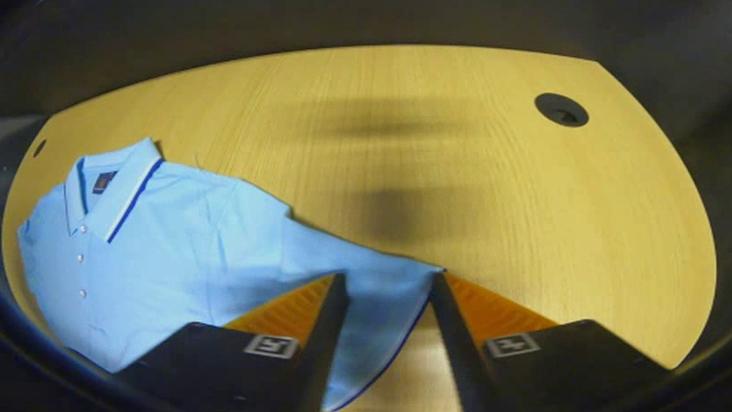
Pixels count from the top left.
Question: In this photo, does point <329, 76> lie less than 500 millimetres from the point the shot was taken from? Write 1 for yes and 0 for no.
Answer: 1

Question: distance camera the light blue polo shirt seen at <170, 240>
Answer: approximately 192 millimetres

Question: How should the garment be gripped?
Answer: Pinch the fabric gently at an edge.

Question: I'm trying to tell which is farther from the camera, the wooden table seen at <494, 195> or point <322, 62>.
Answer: point <322, 62>

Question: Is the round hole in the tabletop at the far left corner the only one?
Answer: No, there's another at the upper right.

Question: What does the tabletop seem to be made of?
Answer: It seems to be made of wood or a wood-look laminate.

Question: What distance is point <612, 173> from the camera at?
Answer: approximately 201 millimetres

